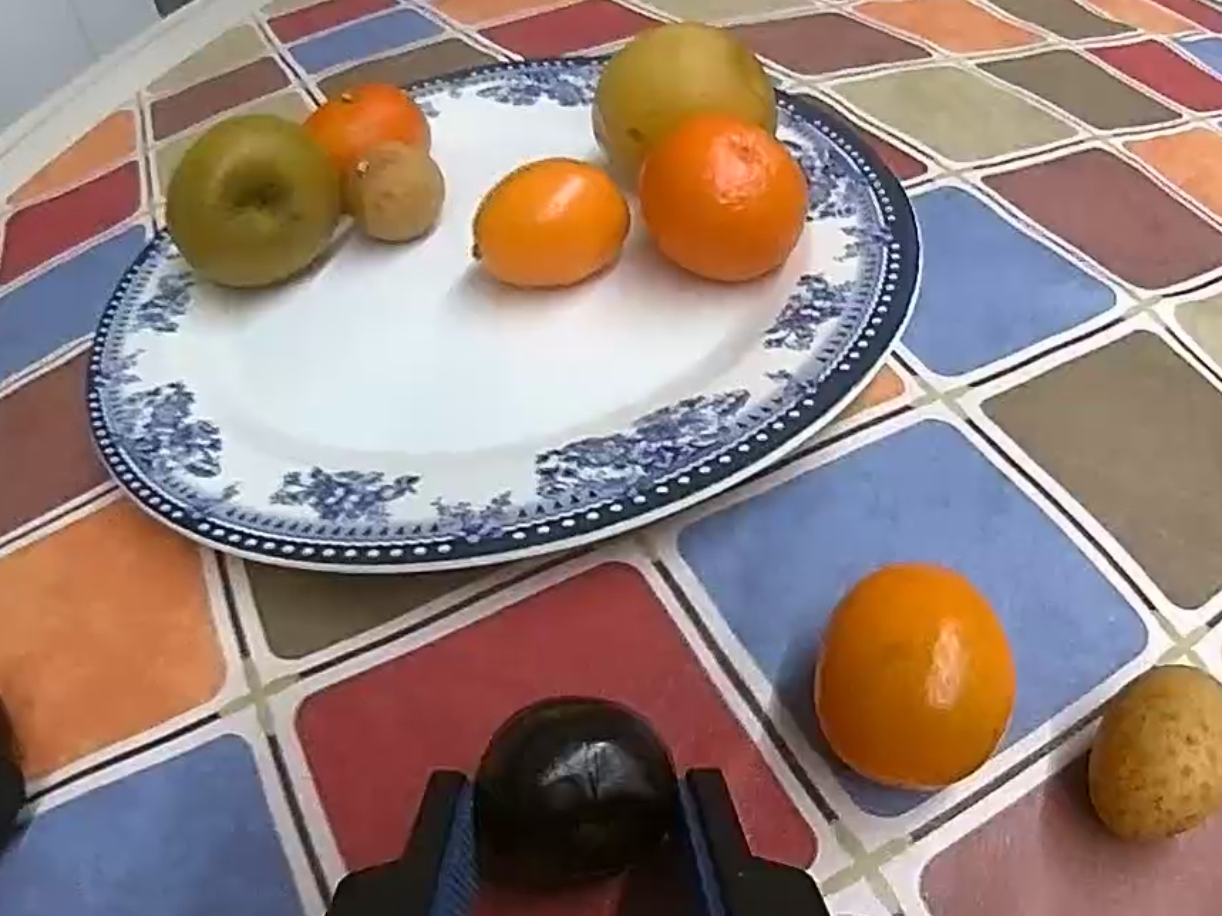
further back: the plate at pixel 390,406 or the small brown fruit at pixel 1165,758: plate
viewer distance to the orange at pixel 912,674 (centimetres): 11.2
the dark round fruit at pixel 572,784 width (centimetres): 2.7
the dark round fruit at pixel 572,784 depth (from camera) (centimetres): 10.8
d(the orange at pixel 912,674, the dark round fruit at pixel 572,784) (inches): 1.9
